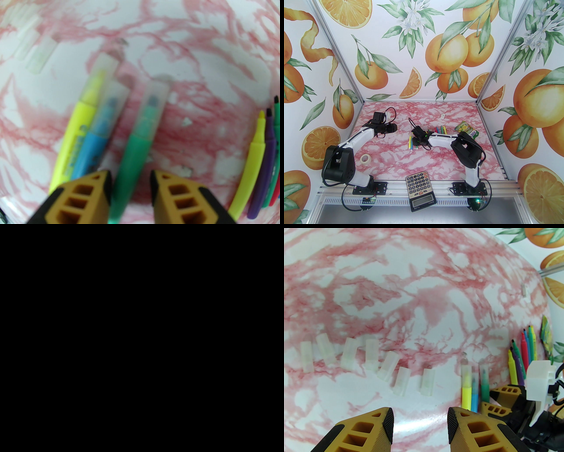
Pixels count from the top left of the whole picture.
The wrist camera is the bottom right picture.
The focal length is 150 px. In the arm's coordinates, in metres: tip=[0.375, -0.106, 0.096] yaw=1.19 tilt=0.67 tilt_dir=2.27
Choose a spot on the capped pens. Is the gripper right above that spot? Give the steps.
Capped pens: pixel (466, 389)
Where the gripper would land: (386, 384)
Error right in the picture ≈ 0.119 m
Error up in the picture ≈ -0.018 m
Picture right, in the arm's axes = (cos(yaw), sin(yaw)) = (cos(1.19), sin(1.19)) = (0.372, 0.928)
Picture up, in the arm's axes = (-sin(yaw), cos(yaw)) = (-0.928, 0.372)
Move = error right · picture right + error up · picture up = 0.119 · (0.372, 0.928) + (-0.018) · (-0.928, 0.372) = (0.061, 0.104) m
New position = tip + move = (0.375, -0.106) + (0.061, 0.104) = (0.436, -0.002) m
Length of the move = √(0.061² + 0.104²) = 0.121 m
Lined up (within 0.02 m)? 0.121 ≥ 0.02, so no
